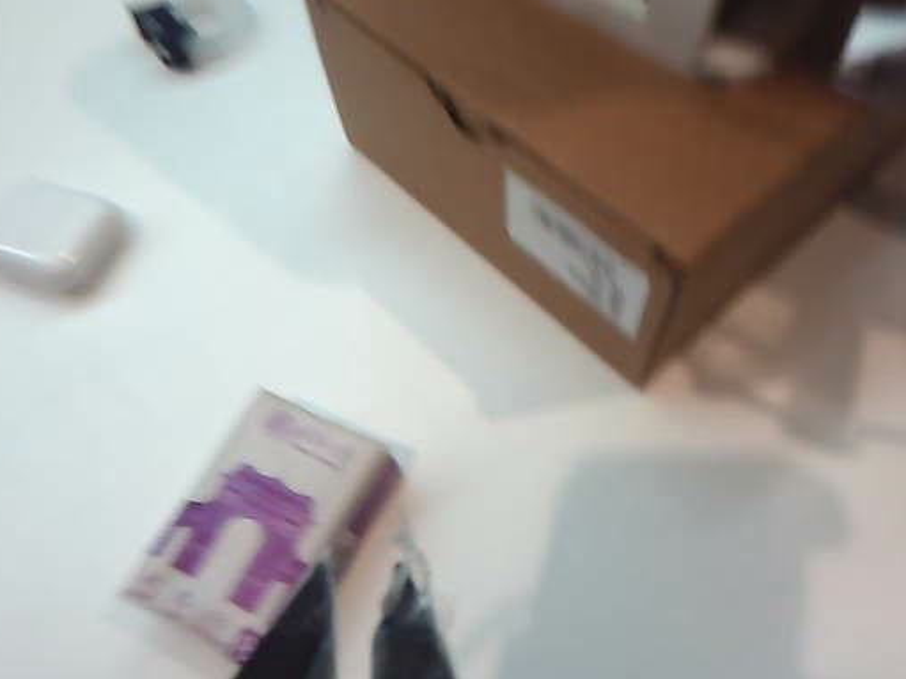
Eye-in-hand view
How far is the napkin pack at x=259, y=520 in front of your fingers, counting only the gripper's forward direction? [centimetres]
Close to 11.4 cm.
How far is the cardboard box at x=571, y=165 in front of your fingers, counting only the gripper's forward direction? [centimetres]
Close to 15.7 cm.
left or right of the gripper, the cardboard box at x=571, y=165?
Hmm, right.
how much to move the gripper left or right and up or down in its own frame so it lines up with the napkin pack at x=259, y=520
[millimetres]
Move the gripper 48 mm to the left and 107 mm down.
